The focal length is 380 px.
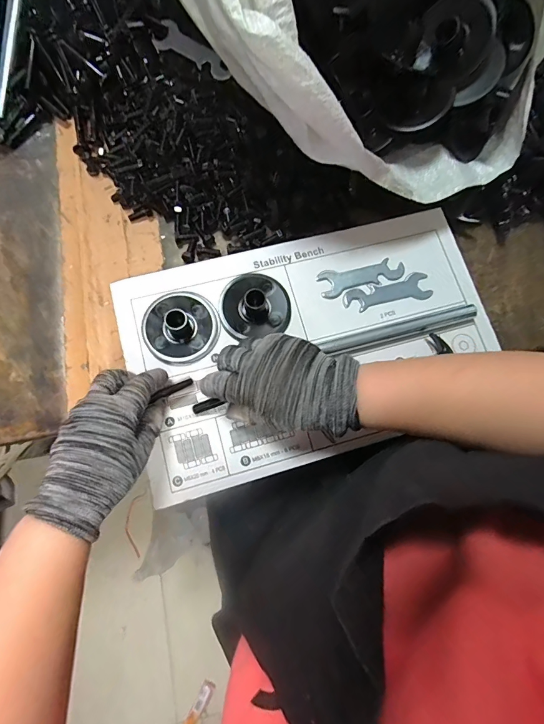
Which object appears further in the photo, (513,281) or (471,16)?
(513,281)

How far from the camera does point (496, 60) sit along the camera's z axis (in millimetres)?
343

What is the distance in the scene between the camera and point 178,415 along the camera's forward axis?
35.4cm

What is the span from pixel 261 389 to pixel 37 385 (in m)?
0.234

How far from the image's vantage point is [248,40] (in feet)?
0.841

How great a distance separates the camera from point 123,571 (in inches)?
39.07

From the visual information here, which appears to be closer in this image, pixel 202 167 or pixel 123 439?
pixel 123 439

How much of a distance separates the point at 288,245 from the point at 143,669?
112.5cm

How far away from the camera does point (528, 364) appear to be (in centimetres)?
27.1

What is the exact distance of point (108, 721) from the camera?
2.915 ft

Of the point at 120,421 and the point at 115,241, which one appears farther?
the point at 115,241

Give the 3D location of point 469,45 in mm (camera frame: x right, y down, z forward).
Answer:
(179, -288, 341)

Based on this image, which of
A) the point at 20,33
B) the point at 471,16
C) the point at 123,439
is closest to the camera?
the point at 123,439

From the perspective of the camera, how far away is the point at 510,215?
426 millimetres

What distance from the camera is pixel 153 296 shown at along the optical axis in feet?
1.244

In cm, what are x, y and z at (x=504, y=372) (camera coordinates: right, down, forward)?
(16.6, 0.8, 26.7)

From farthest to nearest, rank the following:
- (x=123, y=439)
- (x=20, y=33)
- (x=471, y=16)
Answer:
(x=20, y=33)
(x=471, y=16)
(x=123, y=439)

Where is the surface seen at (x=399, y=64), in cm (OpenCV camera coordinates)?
(11.3, -26.4, 33.3)

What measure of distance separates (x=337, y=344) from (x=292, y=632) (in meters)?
0.250

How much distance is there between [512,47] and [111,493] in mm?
558

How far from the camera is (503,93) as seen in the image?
1.192ft

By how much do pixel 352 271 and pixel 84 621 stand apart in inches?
42.06

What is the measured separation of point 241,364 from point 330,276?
6.28 inches
